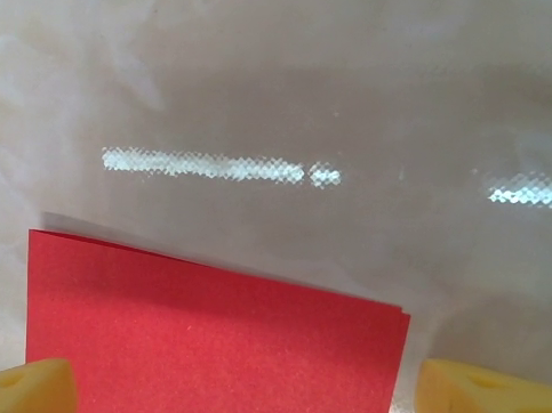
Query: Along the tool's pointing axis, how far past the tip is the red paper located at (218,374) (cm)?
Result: 1.4
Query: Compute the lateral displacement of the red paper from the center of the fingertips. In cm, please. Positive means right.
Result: -0.7
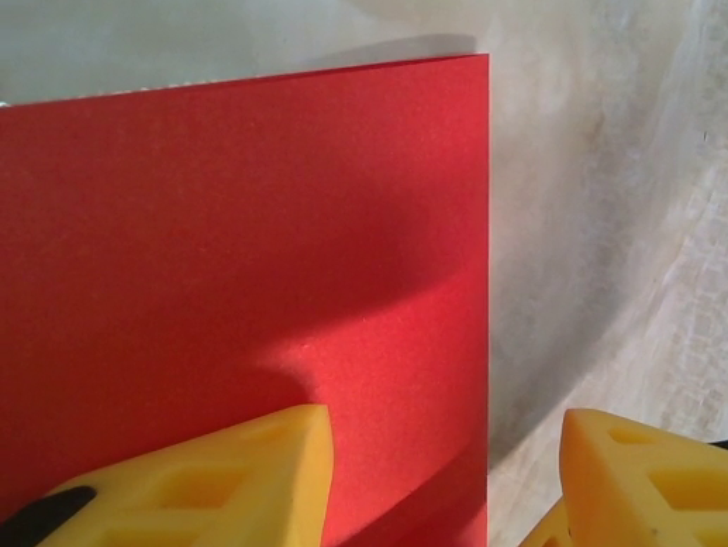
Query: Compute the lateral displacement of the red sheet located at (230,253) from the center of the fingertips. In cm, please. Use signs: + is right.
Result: -3.0
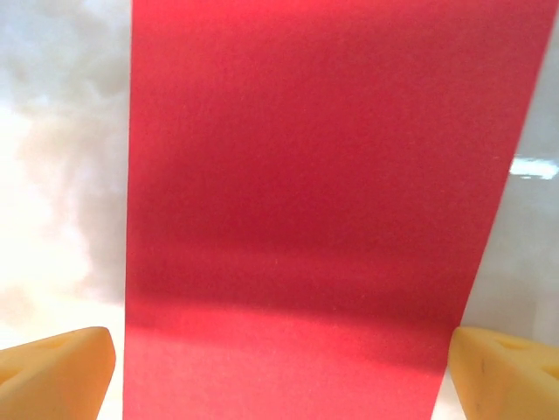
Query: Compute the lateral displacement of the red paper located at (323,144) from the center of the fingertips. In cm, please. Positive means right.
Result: +1.1
